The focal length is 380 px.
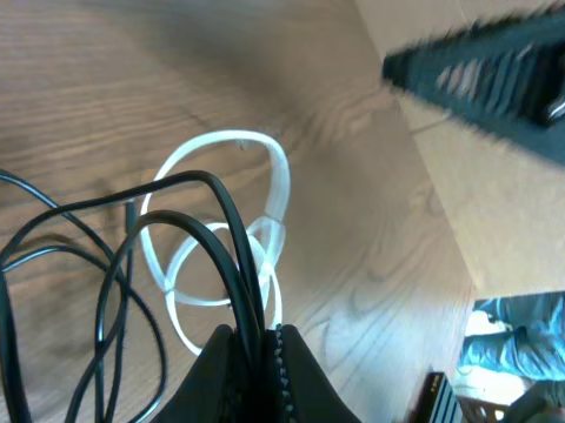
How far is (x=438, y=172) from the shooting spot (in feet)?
2.76

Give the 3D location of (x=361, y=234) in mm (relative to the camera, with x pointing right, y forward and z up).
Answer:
(112, 554, -33)

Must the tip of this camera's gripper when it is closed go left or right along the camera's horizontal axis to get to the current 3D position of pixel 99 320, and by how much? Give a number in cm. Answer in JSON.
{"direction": "left", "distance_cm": 11.4}

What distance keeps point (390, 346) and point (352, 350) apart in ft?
0.31

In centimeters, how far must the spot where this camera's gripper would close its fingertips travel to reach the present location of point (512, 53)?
15.9

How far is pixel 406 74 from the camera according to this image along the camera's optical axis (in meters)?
0.18

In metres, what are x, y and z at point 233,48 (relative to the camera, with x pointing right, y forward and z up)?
(-0.058, 0.442, 0.190)

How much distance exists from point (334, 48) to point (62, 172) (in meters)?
0.53

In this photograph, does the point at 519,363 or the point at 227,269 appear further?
the point at 519,363

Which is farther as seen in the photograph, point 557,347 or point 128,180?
point 557,347

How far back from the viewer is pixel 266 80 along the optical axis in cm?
47.7

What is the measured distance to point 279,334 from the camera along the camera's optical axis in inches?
3.43

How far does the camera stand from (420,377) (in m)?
0.57

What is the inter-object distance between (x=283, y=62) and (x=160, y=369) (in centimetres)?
41.1

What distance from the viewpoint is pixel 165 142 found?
33.0cm

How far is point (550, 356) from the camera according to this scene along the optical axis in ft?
5.00

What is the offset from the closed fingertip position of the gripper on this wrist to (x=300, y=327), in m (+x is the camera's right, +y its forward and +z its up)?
(0.026, 0.308, -0.088)

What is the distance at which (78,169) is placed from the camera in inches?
10.41

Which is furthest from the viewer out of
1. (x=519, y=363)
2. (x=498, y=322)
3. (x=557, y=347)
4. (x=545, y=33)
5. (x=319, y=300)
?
(x=498, y=322)

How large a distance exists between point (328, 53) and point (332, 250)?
34.3 centimetres

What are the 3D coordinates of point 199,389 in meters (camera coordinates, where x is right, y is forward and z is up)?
(-0.014, 0.063, -0.030)

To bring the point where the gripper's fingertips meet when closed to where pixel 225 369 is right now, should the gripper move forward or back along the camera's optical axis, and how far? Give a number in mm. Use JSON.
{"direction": "back", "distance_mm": 24}

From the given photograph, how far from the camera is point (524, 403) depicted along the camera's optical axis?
184.6 cm

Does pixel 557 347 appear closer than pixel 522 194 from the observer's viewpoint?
No

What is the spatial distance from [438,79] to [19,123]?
0.832ft

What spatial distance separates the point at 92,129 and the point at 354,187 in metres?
0.39

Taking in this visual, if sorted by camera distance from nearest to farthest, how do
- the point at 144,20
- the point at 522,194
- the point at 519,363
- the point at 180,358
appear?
the point at 180,358 < the point at 144,20 < the point at 522,194 < the point at 519,363
